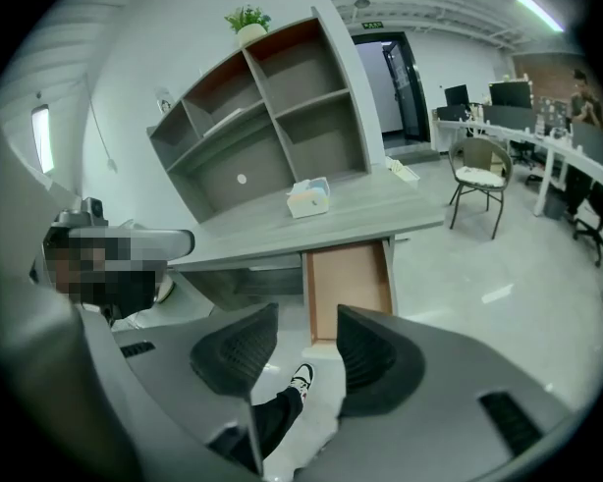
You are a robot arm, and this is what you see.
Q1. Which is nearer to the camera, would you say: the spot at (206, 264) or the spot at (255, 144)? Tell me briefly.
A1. The spot at (206, 264) is the nearer one.

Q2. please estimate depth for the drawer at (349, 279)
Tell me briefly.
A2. The depth is 33.3 centimetres.

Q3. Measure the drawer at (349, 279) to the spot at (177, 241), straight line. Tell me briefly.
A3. Around 32.7 centimetres.

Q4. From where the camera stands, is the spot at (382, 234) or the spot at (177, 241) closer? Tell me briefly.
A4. The closer one is the spot at (177, 241).

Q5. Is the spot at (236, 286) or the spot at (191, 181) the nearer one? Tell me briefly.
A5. Pretty sure it's the spot at (191, 181).

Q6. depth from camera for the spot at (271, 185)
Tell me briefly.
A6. Depth: 64.4 centimetres.

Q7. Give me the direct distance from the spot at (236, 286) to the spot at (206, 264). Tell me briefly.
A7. They're about 54.7 centimetres apart.

